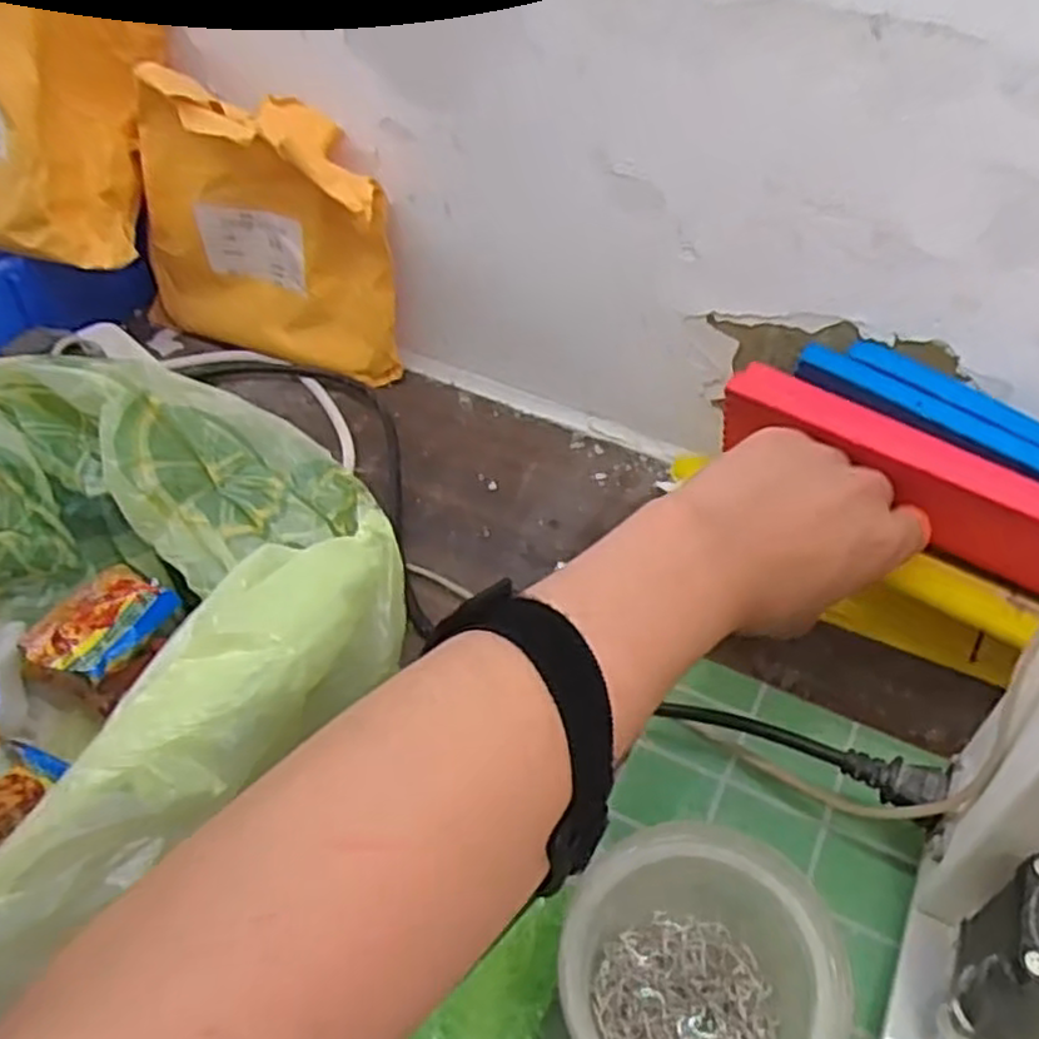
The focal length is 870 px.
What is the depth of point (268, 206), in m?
0.520
